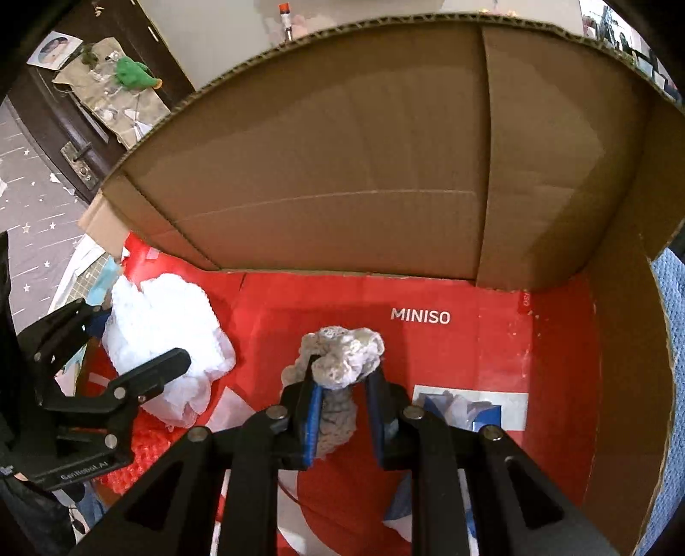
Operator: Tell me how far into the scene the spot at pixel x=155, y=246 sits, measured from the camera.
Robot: 20.8 centimetres.
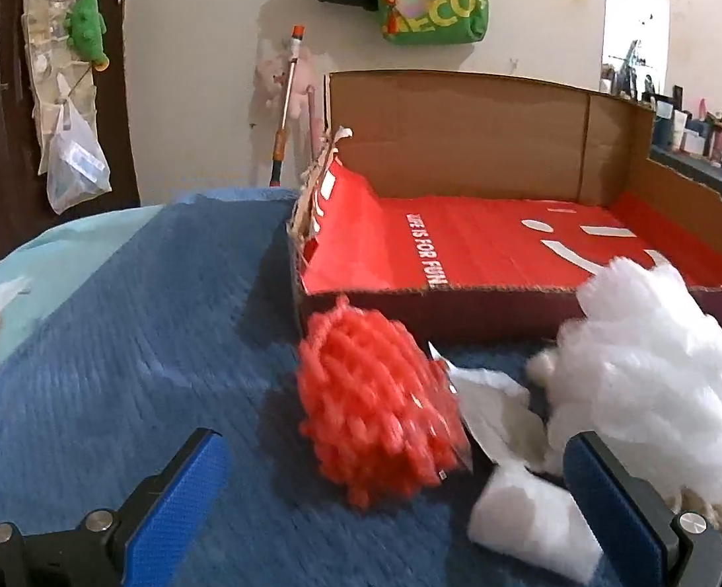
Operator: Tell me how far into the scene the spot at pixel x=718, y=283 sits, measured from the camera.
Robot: 25.1 centimetres.
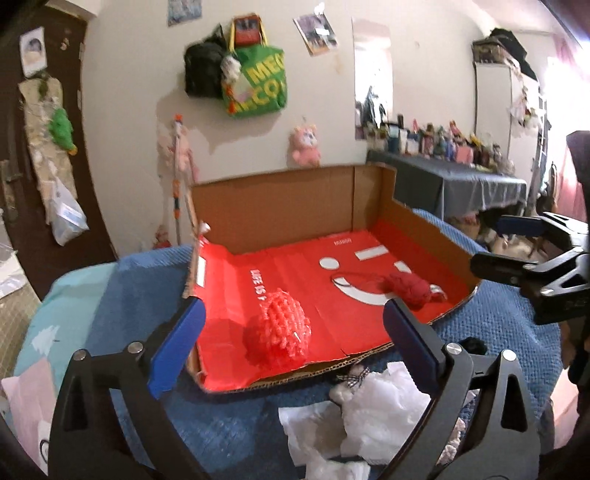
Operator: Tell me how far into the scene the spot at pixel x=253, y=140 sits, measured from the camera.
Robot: 119.6 centimetres.
